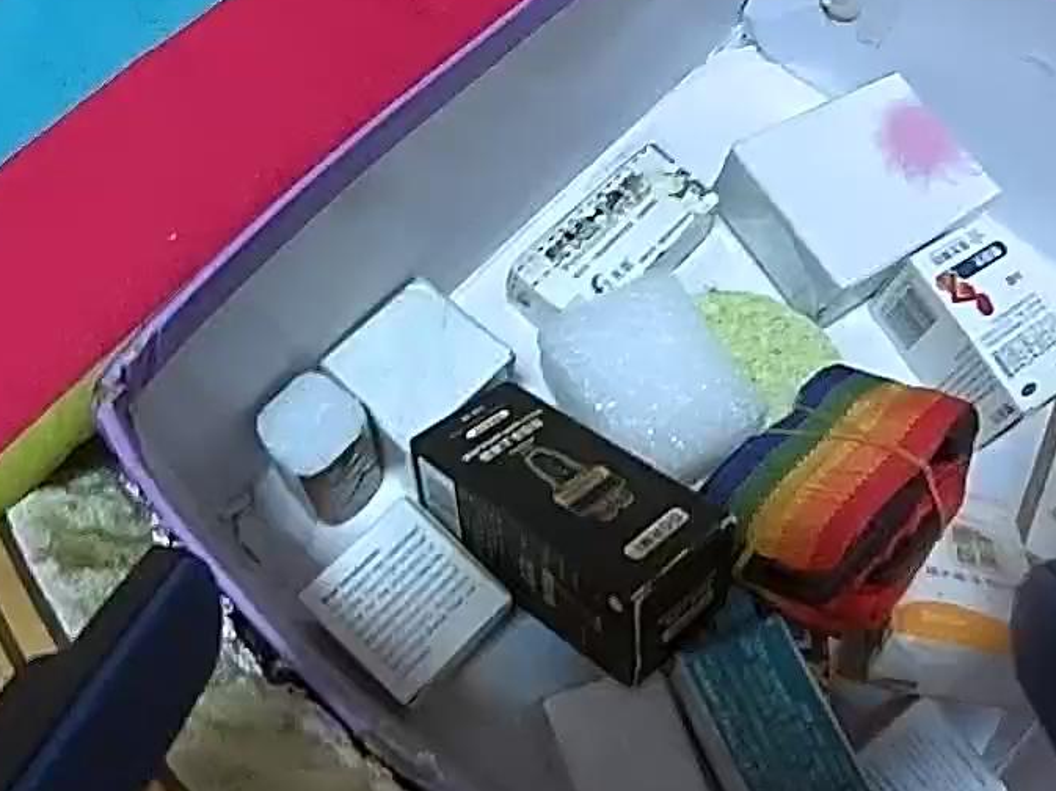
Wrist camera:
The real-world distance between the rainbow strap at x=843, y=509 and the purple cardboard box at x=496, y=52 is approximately 5.6 in.
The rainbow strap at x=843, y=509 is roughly 2.1 in across.
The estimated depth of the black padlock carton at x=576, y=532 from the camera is 8.6 in.
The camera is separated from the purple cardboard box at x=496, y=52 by 9.4 in.
